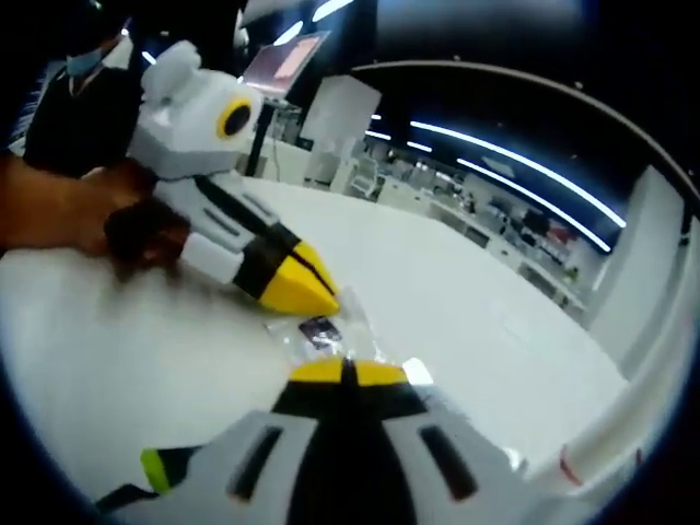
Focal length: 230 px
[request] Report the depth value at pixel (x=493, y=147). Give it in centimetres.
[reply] 364.9 cm
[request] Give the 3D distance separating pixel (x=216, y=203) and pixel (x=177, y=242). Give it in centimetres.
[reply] 4.7 cm
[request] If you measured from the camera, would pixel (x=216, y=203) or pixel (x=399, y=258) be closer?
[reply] pixel (x=216, y=203)
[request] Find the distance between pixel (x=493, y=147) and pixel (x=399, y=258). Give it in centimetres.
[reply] 498.8 cm
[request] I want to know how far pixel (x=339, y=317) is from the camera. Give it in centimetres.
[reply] 15.8 cm
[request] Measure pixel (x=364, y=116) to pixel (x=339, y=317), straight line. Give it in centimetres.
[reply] 522.5 cm
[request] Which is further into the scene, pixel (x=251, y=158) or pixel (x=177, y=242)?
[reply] pixel (x=251, y=158)
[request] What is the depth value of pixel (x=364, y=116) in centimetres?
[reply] 431.9 cm
